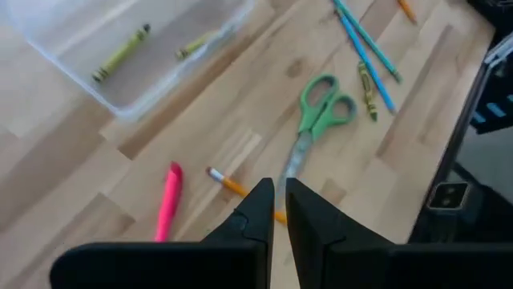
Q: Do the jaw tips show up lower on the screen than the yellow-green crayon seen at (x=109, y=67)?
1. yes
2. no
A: 1. yes
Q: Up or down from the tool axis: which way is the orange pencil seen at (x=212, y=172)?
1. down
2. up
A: 1. down
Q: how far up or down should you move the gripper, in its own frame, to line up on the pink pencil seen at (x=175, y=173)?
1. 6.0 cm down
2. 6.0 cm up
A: 1. 6.0 cm down
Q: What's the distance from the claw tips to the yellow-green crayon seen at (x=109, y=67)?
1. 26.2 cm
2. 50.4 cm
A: 1. 26.2 cm
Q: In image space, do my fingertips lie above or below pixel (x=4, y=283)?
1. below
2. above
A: 2. above
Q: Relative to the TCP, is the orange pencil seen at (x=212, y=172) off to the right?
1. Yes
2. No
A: 2. No
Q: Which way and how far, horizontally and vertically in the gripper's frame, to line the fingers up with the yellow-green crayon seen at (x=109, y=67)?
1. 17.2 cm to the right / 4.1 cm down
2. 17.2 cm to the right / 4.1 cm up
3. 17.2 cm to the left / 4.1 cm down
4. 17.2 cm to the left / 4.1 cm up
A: 4. 17.2 cm to the left / 4.1 cm up
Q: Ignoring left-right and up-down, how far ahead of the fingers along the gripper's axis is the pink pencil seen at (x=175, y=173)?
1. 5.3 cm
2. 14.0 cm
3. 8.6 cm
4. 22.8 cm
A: 2. 14.0 cm
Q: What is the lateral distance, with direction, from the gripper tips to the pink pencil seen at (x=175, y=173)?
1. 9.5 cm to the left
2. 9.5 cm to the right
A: 1. 9.5 cm to the left
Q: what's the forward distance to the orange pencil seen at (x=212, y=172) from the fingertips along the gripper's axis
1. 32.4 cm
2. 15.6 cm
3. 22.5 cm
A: 2. 15.6 cm
